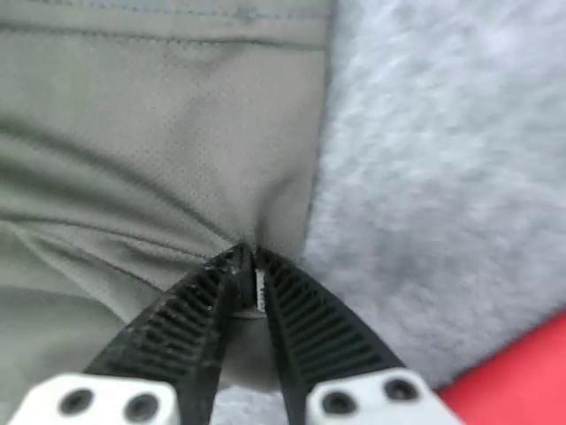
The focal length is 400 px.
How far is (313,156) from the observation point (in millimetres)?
112

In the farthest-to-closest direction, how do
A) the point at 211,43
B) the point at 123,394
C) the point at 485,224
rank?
the point at 485,224 → the point at 211,43 → the point at 123,394

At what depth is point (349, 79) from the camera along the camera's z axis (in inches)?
4.15

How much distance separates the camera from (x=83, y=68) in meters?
0.10

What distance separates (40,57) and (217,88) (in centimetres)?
4.6

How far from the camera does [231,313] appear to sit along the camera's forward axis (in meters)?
0.12

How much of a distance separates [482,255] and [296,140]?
0.229 ft

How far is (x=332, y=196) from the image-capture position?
11.9 centimetres

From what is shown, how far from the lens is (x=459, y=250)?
126 mm

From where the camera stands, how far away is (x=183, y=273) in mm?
125

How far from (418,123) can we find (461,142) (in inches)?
0.53

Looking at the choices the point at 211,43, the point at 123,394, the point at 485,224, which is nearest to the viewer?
the point at 123,394

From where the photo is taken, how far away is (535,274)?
0.13m

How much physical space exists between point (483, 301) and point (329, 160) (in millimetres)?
71

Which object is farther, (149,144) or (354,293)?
(354,293)

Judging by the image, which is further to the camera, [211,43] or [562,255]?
[562,255]

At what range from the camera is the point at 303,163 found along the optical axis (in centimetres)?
11.2

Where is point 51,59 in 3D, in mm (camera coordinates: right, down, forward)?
(-58, -38, 104)

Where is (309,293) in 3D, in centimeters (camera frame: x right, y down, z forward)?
(0.8, 2.3, 10.8)

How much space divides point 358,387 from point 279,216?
5.6cm

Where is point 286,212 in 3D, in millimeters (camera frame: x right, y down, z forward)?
(2, 2, 119)

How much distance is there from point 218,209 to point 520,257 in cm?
9.5
